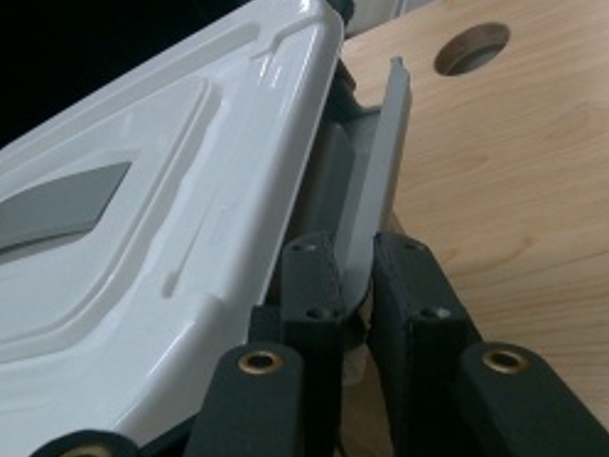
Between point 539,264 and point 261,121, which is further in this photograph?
point 539,264

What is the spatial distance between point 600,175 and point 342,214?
138 mm

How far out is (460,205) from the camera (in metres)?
0.262

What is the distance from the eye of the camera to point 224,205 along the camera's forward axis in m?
0.131

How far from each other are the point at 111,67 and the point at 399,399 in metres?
1.466

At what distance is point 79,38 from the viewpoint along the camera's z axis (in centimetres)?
134.3

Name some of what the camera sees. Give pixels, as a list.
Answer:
- lid [94, 234]

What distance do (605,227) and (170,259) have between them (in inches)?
6.70

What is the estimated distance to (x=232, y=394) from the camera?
6.8 cm

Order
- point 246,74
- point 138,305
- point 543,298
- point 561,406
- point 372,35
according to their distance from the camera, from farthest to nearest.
point 372,35 > point 543,298 > point 246,74 > point 138,305 > point 561,406

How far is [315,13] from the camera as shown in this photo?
0.174 meters

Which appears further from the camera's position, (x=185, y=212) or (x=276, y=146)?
(x=185, y=212)

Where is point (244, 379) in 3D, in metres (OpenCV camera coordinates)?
(-0.008, 0.020, 0.071)

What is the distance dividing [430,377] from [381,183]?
0.244ft

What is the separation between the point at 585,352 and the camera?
7.23 inches

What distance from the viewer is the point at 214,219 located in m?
0.129

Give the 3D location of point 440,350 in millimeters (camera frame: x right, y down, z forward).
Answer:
(20, 18, 78)

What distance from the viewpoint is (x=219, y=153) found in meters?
0.162
